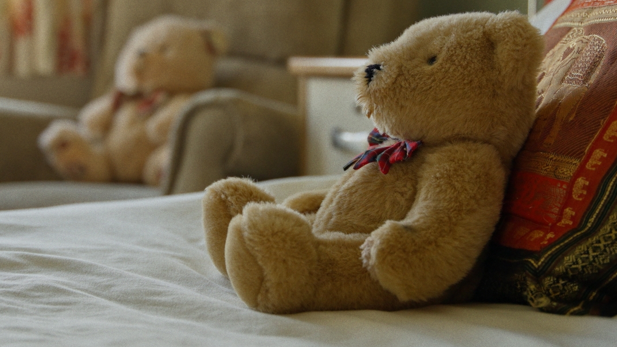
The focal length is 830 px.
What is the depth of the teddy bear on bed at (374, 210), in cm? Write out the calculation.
Edges: (235, 291), (540, 37)
Real size ≈ 34.9 cm
Size in the image = √((540 − 235)² + (291 − 37)²) = 397 px
Depth = focal length × real size ÷ size in the image = 830 × 34.9 ÷ 397 = 73.0 cm
